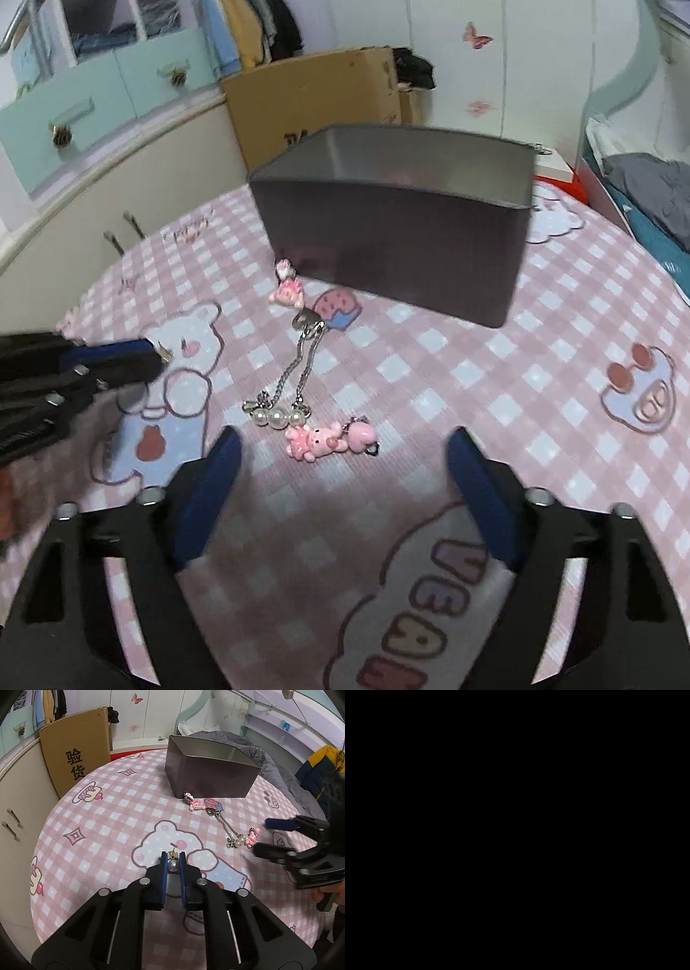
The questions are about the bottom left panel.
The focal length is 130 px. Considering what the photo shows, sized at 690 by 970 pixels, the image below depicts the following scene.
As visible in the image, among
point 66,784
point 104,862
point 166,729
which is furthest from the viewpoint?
point 166,729

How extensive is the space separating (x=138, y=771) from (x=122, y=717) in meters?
1.344

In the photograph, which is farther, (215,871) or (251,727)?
(251,727)

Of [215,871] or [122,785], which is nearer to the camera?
[215,871]

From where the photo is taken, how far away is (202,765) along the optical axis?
6.01 inches

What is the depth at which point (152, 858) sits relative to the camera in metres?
0.129

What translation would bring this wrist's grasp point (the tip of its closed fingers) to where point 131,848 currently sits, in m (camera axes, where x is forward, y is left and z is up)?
(0.002, 0.044, 0.009)

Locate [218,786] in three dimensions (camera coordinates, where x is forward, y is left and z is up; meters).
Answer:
(0.187, -0.067, 0.055)

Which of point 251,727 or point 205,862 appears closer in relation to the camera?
point 205,862

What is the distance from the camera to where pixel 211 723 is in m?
1.361

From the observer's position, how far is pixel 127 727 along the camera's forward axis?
3.598ft

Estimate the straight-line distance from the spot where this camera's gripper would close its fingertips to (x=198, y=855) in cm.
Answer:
2.8

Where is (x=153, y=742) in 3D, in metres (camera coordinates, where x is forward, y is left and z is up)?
(1.181, 0.201, 0.826)

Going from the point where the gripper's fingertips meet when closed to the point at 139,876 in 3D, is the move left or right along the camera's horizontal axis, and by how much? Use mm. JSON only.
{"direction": "left", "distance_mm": 32}

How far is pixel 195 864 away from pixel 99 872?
97 mm

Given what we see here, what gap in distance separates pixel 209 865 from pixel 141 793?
0.134 meters

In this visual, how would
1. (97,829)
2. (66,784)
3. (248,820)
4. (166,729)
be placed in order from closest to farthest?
1. (97,829)
2. (248,820)
3. (66,784)
4. (166,729)

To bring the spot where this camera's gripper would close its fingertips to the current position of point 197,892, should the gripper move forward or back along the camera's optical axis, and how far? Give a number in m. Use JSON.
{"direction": "back", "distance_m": 0.057}

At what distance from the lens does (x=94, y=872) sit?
107 millimetres

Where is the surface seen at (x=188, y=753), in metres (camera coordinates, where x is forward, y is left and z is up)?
(0.227, -0.028, 0.132)

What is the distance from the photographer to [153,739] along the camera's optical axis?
48.62 inches

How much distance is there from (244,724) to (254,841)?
7.451 ft

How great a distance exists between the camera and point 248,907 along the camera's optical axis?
2.06 inches

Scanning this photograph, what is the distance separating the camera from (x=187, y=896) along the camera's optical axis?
70 millimetres

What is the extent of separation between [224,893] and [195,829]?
9.7 cm

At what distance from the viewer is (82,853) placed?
11.6 cm

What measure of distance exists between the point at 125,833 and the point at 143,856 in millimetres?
35
